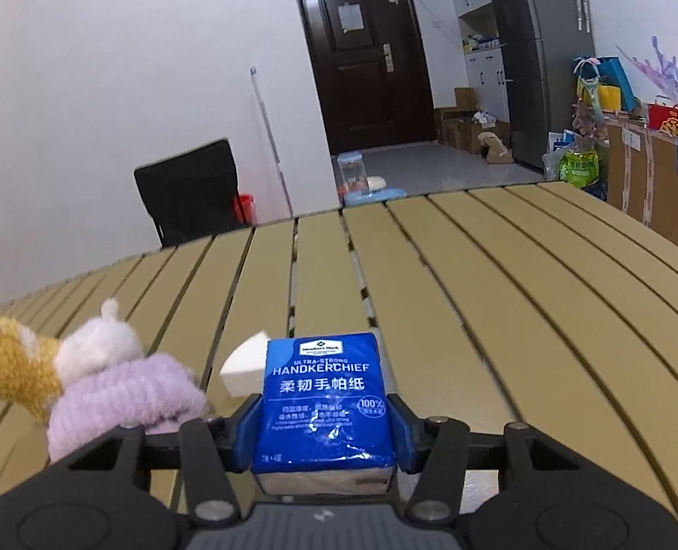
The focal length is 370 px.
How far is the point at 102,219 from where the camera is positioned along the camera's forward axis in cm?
162.6

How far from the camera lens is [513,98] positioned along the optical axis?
237.1 cm

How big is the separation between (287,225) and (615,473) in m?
0.447

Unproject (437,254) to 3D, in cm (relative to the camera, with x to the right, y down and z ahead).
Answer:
(9.3, -2.1, 33.9)

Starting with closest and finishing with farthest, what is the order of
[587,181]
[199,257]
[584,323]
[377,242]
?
[584,323]
[377,242]
[199,257]
[587,181]

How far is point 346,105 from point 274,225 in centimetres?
357.6

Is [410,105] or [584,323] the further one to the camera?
[410,105]

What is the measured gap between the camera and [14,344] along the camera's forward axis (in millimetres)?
167

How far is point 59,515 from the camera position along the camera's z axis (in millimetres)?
39

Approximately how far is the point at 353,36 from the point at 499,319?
397.3 centimetres

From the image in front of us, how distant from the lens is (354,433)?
0.371 ft

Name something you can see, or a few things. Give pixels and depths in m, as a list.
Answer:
- tissue pack (326, 404): 0.123 m
- purple cloth (125, 399): 0.168 m

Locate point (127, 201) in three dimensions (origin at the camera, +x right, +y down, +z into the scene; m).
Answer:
(-1.043, -0.393, 1.607)

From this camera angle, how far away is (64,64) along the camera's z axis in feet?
4.051

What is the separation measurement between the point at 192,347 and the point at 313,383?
0.581 feet

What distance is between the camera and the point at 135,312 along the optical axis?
0.351 m

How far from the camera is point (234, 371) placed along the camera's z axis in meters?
0.207

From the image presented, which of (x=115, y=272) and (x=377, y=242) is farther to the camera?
(x=115, y=272)
